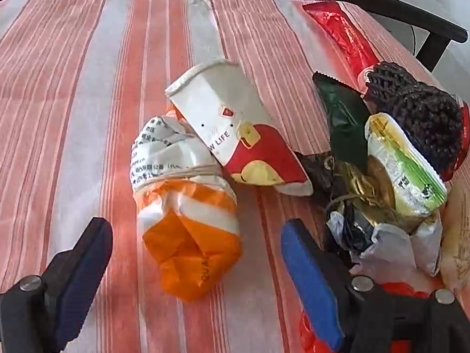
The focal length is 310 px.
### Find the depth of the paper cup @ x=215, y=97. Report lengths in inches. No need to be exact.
5 inches from the camera.

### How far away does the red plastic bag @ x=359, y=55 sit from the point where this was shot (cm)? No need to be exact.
Maybe 25 centimeters.

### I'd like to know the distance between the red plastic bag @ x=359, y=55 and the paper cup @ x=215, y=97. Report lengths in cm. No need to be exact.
I'd say 19 centimeters.

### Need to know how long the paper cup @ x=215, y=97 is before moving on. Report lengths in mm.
Approximately 75 millimeters.

